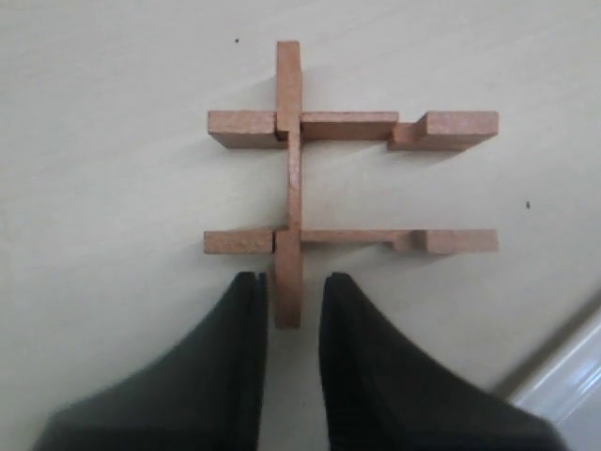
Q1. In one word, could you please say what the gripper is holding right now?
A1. Nothing

Q2. Estimate how far from the lens the surface at x=247, y=178 is.
A2. ~14.4 cm

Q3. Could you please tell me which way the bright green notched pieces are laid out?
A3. The notched pieces are actually brown rather than green, and they are laid out crossing one another.

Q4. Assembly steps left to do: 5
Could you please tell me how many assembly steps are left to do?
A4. 5 assembly steps

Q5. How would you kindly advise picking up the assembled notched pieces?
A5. Grip gently and lift slowly

